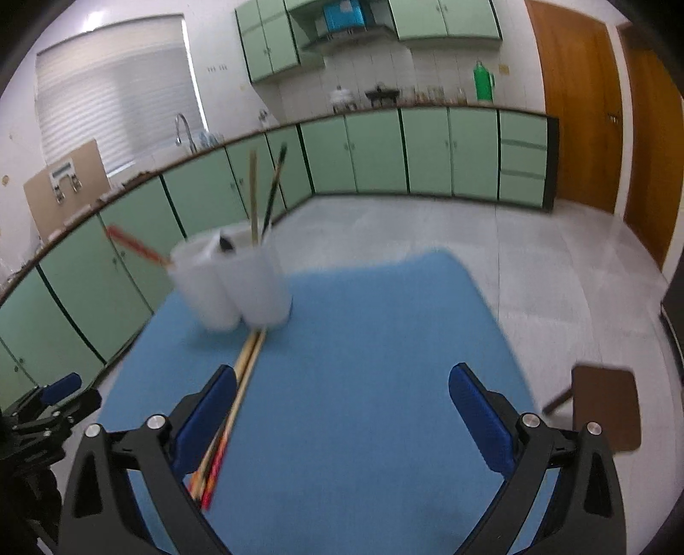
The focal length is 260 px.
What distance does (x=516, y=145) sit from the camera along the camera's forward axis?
1.334m

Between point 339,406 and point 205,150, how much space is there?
172.0 cm

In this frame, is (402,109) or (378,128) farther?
(378,128)

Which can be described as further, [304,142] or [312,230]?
[304,142]

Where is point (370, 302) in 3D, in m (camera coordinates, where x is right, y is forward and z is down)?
(0.038, 0.345, 0.016)

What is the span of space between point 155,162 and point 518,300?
246.7 cm

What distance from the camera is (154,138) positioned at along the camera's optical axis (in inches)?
54.79

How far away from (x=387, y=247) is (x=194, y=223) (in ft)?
3.902

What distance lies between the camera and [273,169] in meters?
1.915

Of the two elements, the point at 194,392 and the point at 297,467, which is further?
the point at 194,392

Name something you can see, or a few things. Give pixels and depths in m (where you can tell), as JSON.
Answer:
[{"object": "red chopstick", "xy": [137, 246], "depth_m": 0.234}, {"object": "wooden chopstick", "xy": [253, 197]}, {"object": "white two-compartment holder", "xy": [240, 282], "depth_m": 0.288}, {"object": "blue mat", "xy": [385, 342], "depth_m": 0.287}, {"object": "brown stool", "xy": [607, 406]}]

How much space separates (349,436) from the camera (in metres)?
0.207

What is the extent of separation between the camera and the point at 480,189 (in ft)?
5.595

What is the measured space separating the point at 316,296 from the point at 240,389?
0.170 m

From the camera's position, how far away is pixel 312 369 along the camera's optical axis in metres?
0.274

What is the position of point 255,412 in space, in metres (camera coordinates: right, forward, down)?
(-0.089, 0.240, 0.126)

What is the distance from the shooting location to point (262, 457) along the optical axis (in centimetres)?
19.8

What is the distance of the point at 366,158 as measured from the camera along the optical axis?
6.562ft
